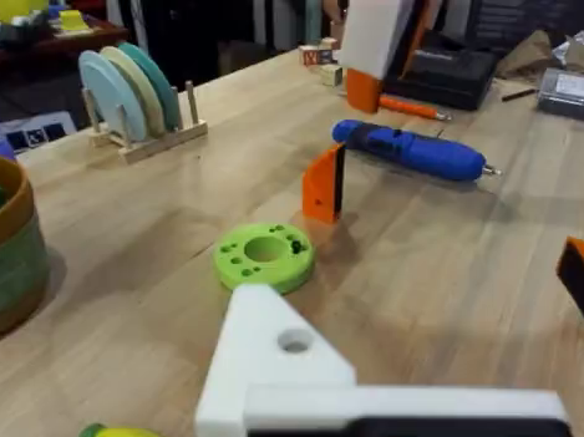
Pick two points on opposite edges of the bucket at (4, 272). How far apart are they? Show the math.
Actual size ≈ 13.8 cm
Edges: (4, 158), (4, 331)
Size in the image = 331 − 158 = 173 px
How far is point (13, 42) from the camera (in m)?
1.212
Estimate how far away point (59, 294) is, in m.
0.381
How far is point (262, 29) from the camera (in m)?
2.576
